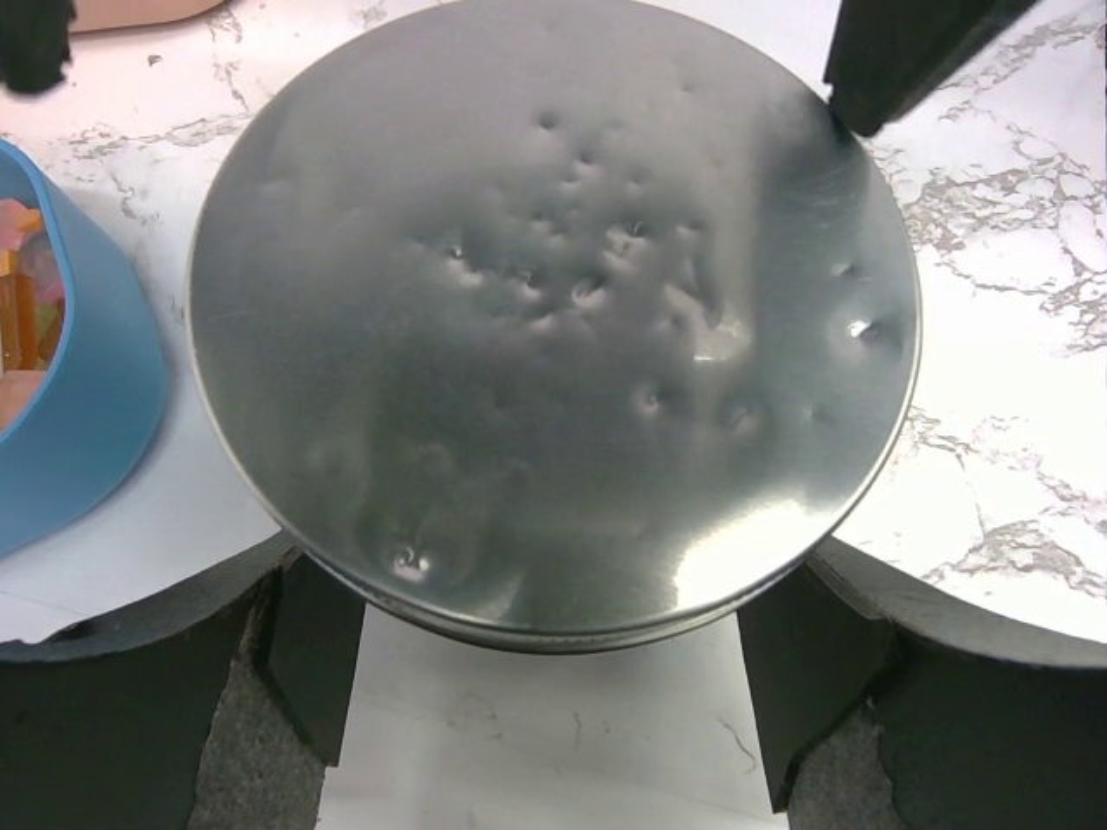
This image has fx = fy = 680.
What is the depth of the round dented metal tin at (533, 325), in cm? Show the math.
Physical size ~ 8.0 cm
Opposite edges: (191, 325), (919, 325)
Apparent size = 919 - 191 = 728 px
Depth = focal length * physical size / apparent size = 680 * 8.0 / 728 = 7.5 cm
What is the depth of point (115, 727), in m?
0.057
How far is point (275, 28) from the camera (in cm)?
23.6
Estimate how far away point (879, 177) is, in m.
0.082
